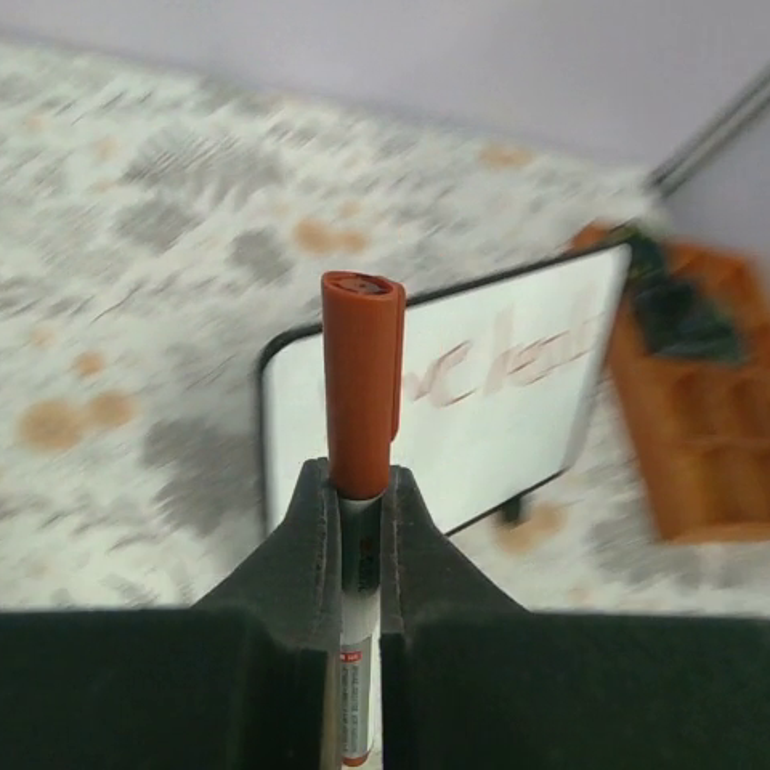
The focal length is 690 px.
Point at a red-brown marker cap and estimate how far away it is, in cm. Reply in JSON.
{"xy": [363, 297], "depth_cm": 10.0}
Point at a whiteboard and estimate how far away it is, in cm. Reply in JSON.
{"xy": [504, 336], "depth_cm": 44.4}
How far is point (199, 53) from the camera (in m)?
0.648
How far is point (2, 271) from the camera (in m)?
0.497
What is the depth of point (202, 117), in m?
0.643
